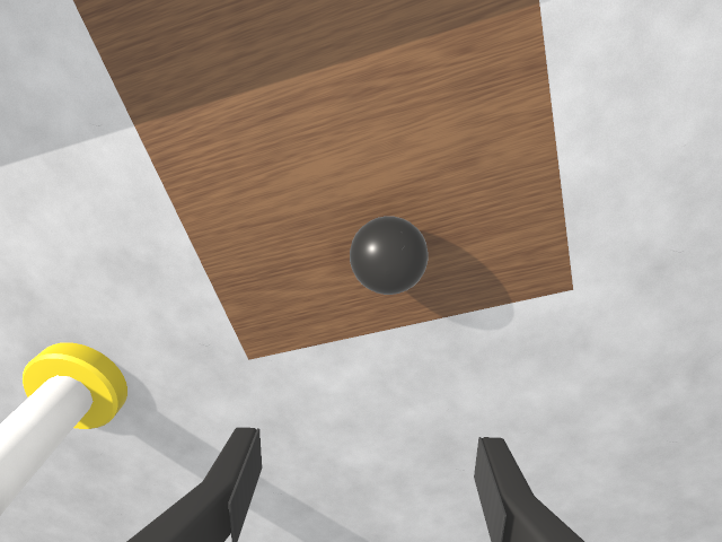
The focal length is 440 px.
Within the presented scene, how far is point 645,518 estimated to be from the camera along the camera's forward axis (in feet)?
1.510

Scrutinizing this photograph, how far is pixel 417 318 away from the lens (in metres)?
0.376

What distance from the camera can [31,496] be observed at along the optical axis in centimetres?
51.4

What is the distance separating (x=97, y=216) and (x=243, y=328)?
0.483 feet

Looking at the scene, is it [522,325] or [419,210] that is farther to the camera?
[522,325]

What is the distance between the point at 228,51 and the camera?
0.977 ft

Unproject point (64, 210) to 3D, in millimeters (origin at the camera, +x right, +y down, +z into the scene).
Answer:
(-237, -48, 356)

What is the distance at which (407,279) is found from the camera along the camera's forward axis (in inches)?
11.93

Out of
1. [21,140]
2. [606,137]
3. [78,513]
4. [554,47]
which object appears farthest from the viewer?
[78,513]

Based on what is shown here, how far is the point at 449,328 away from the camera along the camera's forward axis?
1.241 ft

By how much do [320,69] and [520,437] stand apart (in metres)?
0.367

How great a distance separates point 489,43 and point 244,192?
0.653 feet

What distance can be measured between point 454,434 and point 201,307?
264 millimetres

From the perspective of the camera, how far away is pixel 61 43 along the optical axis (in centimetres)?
30.3

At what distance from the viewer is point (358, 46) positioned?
0.291 meters

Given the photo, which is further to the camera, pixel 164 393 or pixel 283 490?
pixel 283 490

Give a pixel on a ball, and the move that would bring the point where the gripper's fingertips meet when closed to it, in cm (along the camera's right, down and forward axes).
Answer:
(388, 255), offset (1.6, -6.0, 17.3)

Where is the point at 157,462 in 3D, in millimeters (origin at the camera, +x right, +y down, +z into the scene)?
(-218, 204, 475)
